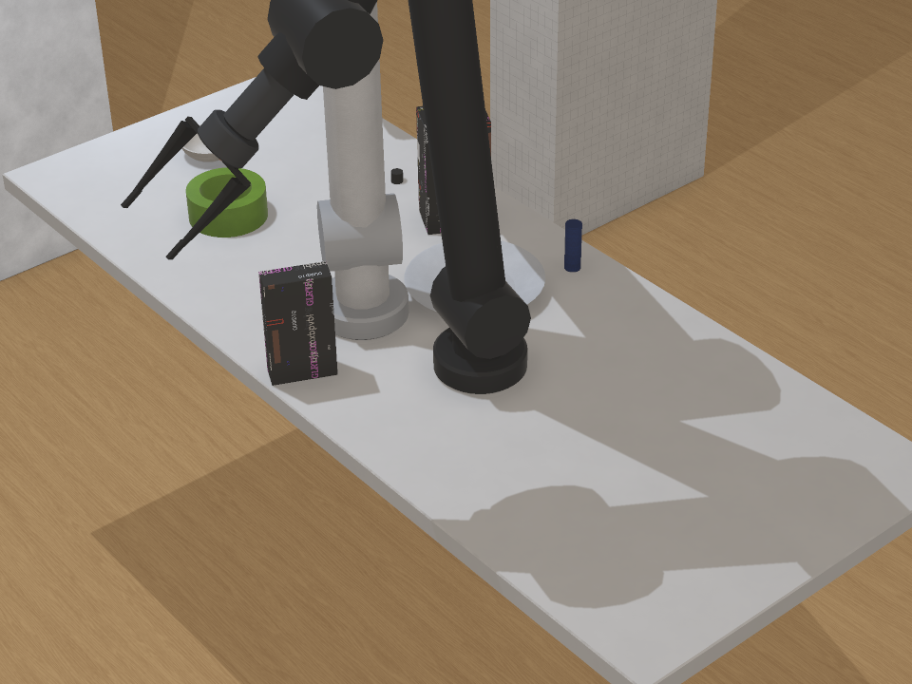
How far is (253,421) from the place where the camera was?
11.854 ft

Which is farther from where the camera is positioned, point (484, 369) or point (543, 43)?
point (543, 43)

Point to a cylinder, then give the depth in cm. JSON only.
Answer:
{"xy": [573, 245], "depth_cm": 260.5}

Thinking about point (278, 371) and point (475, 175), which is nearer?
point (475, 175)

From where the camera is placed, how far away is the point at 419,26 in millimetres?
2115

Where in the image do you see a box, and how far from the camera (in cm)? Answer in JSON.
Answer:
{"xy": [298, 322], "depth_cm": 238.3}

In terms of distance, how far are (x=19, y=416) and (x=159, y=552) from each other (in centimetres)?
50.2

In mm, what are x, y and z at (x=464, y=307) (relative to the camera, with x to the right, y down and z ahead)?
(10, -43, 2350)

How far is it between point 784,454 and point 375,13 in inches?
28.90

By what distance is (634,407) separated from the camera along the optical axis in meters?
2.39

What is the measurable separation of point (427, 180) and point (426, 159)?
0.113 feet

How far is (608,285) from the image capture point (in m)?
2.60

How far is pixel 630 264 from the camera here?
402.9 centimetres

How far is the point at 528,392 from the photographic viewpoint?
241.2 cm

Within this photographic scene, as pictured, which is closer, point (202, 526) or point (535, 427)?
point (535, 427)

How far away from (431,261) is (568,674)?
81.9 centimetres

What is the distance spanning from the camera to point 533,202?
406.1cm

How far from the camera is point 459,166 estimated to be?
7.291 feet

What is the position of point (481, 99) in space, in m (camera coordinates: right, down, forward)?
(0.029, -0.282, 2.189)
